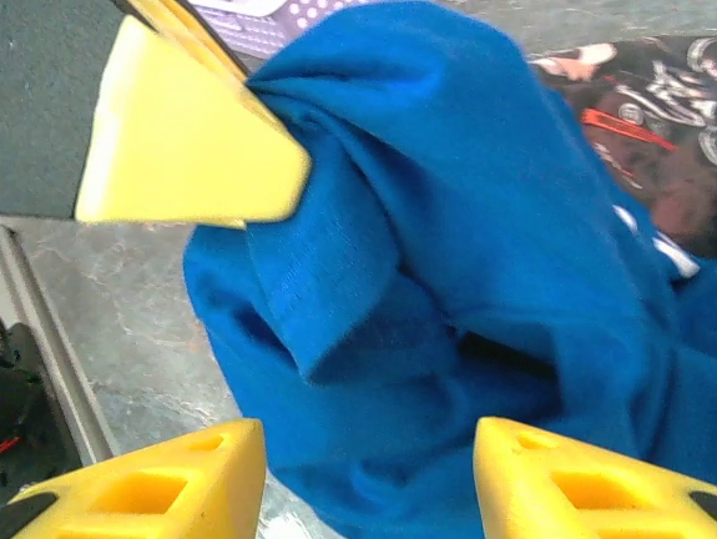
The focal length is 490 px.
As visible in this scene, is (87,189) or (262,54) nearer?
(87,189)

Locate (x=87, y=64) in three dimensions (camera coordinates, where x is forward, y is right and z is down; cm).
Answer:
(7.7, -4.3, -3.3)

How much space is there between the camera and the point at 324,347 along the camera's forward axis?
9.9cm

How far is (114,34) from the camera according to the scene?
0.248 ft

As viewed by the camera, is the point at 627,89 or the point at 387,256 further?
the point at 627,89

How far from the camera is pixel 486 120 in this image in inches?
3.64

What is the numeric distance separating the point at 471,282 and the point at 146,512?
0.083m

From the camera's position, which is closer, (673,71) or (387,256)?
(387,256)

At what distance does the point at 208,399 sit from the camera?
1.144ft

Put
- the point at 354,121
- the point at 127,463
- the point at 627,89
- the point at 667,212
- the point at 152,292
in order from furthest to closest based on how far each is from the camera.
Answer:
the point at 152,292 > the point at 627,89 > the point at 667,212 > the point at 354,121 > the point at 127,463

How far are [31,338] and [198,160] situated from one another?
0.479m

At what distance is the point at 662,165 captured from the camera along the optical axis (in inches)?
9.66

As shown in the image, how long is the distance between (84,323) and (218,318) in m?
0.386

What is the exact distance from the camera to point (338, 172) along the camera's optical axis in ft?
0.324

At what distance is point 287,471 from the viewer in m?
0.151

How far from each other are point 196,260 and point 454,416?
8.4 cm

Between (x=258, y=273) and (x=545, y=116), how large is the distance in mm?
68

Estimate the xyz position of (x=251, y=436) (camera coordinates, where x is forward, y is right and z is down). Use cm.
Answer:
(8.5, -1.9, 2.9)

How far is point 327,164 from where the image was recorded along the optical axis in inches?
3.89

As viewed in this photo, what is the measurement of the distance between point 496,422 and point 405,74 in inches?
2.58

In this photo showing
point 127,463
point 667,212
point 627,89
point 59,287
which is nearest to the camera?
point 127,463

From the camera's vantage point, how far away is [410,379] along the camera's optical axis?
133 millimetres

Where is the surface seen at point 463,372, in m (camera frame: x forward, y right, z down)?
(0.143, 0.031, 0.030)
